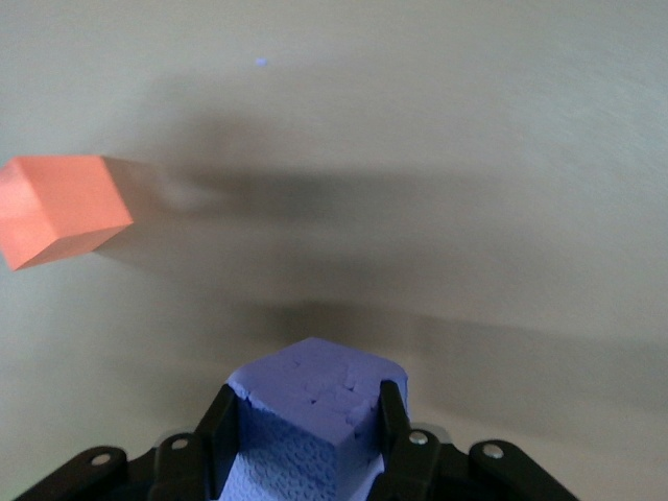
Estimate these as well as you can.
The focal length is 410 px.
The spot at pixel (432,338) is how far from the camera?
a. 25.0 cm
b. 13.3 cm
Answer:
a
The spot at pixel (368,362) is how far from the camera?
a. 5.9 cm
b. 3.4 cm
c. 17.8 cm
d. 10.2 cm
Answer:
c
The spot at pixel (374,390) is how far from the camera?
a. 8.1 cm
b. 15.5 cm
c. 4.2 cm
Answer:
b
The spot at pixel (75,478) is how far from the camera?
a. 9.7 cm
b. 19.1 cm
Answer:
a
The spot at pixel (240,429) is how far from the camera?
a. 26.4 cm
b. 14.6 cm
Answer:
b
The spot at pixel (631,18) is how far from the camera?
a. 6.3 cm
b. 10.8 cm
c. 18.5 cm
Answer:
c
